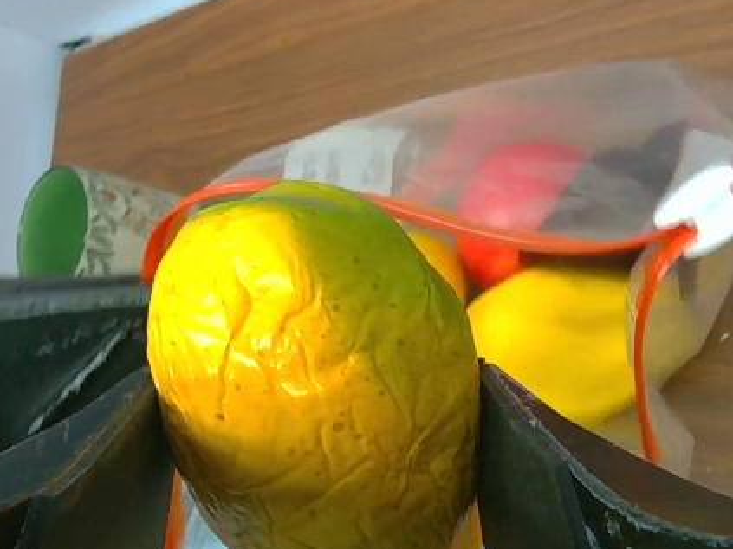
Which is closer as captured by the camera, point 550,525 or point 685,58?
point 550,525

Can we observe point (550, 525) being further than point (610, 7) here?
No

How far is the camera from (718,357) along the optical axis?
1.047ft

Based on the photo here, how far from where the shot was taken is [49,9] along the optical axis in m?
0.673

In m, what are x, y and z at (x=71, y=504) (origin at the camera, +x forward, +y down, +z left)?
(0.080, 0.028, 0.036)

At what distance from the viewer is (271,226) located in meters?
0.109

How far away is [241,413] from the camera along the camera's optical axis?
0.104 m

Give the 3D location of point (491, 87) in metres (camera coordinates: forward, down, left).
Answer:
(0.409, -0.110, -0.073)

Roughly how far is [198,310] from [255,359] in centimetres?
1.3

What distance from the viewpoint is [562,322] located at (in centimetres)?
28.9

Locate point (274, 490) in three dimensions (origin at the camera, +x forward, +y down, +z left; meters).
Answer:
(0.105, 0.034, 0.014)

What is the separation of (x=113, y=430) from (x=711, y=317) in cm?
28.9

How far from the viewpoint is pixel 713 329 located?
32.2cm

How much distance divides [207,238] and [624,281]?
0.226 metres

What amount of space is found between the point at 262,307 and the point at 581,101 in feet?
1.025

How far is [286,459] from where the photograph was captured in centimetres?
10.4

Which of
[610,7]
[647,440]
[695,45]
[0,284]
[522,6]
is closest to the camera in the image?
[0,284]

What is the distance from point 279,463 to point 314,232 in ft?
0.120

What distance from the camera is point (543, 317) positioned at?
0.290 meters

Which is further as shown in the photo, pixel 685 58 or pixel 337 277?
pixel 685 58

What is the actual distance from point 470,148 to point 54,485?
13.22 inches

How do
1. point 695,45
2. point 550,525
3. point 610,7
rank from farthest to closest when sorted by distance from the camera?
point 610,7
point 695,45
point 550,525

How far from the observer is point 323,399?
0.335ft
